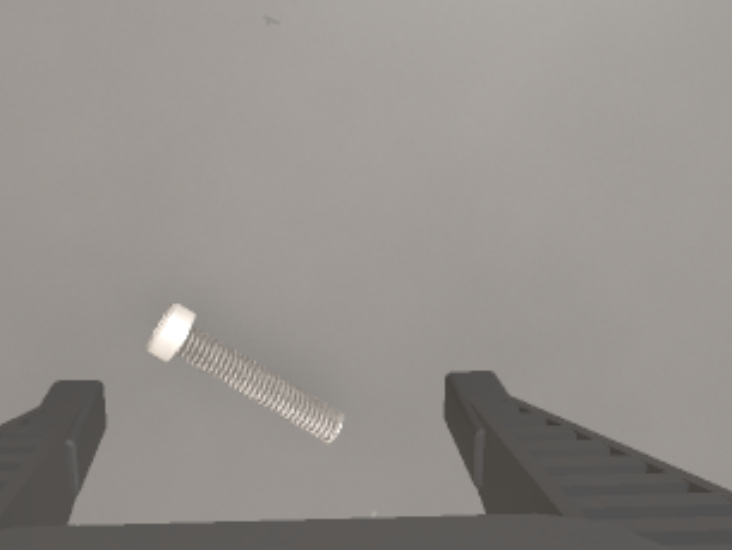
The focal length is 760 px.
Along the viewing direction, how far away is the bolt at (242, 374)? 12.9 centimeters
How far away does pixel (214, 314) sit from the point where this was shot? 13.2 centimeters
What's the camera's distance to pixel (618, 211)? 13.6 centimeters
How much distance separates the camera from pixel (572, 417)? 14.6 centimeters
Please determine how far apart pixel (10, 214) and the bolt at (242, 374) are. 4.7 centimeters
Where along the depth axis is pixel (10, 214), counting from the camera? 12.2 centimeters
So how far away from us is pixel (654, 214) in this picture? 13.7 centimeters
